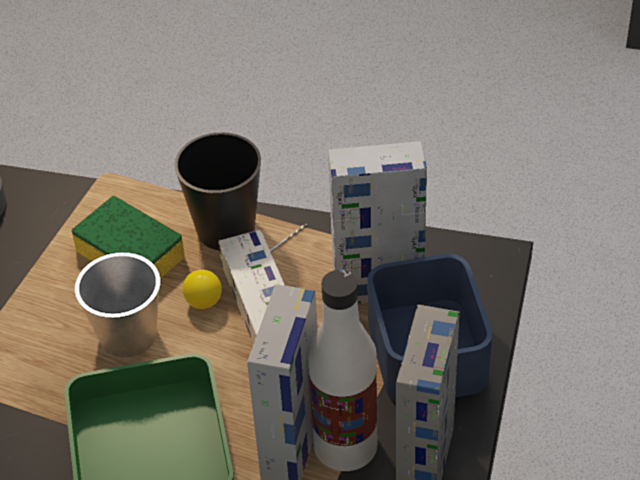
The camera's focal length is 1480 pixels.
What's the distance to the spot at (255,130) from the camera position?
Roughly 269 cm.
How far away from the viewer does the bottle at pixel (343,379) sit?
Roughly 127 cm.
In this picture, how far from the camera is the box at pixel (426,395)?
Roughly 123 cm.
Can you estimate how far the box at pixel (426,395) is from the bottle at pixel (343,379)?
Roughly 8 cm.
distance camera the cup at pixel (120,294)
Roughly 149 cm.
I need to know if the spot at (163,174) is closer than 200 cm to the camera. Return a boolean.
False
